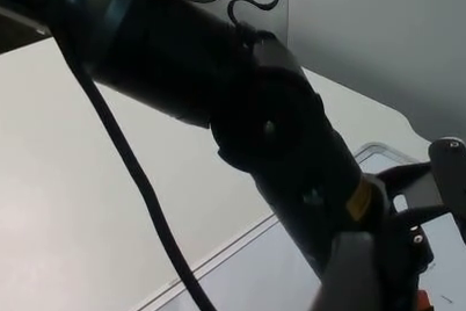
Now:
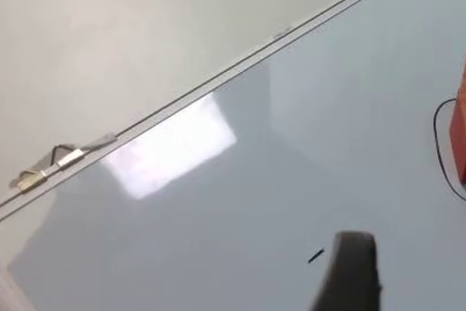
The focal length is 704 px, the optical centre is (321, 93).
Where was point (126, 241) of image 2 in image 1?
out of view
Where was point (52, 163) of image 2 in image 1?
out of view
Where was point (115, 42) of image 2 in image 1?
[5, 298]
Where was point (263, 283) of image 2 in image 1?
out of view
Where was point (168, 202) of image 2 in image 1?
out of view
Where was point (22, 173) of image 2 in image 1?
out of view
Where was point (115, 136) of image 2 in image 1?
out of view
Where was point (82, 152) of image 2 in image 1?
out of view
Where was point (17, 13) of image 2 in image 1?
out of view
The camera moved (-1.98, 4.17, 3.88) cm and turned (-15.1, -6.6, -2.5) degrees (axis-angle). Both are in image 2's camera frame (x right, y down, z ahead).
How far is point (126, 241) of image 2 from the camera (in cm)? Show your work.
In image 1: out of view, so can't triangulate
Estimated depth ~ 47.6 cm
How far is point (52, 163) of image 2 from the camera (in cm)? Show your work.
In image 1: out of view, so can't triangulate
Estimated depth ~ 52.5 cm
